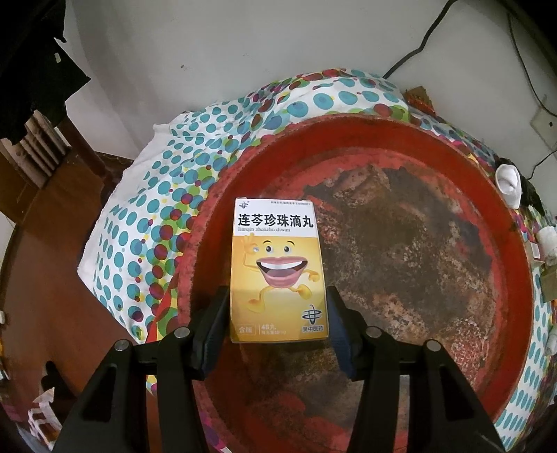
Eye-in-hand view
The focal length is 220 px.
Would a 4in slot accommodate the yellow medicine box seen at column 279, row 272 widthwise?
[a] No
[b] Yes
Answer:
b
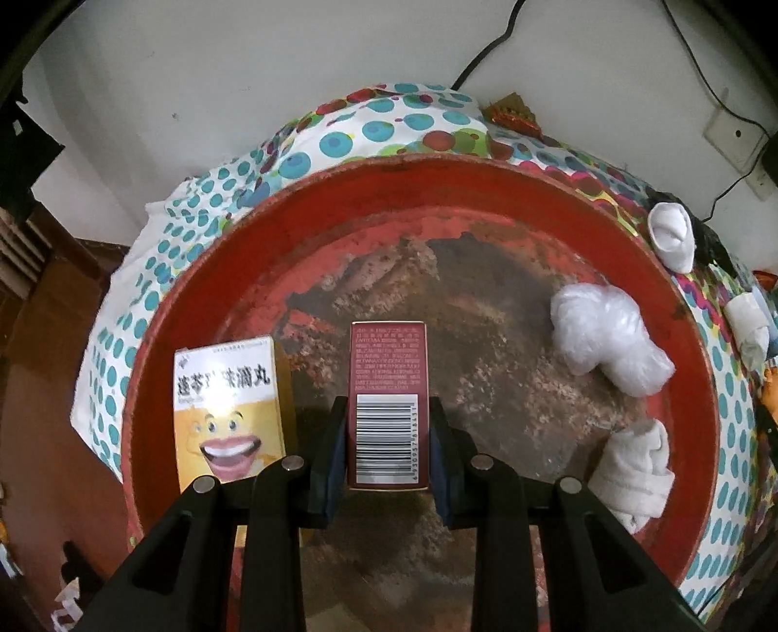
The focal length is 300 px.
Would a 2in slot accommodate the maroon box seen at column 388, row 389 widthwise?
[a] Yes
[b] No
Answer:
a
